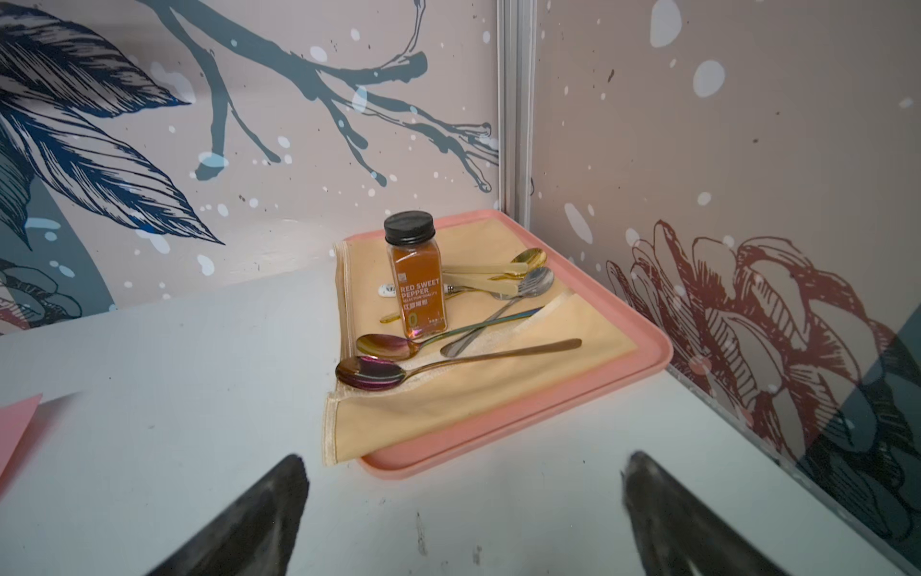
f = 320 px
How far must the jaws travel forward to reach the level of the spice bottle seen at (416, 280) (centimeters)? -> 19.2
Quick one: lateral offset from the jaws to the tan cloth seen at (448, 408) (centimeters)? Use signs: + is right. -> -1.2
The gripper needs to line up with the spice bottle seen at (416, 280); what side-to-side move does that take (centimeters)? Use signs: + is right. -> -4.2
Along the approach axis, how far is the tan cloth seen at (448, 408) ahead of the jaws (centimeters)? -> 11.6
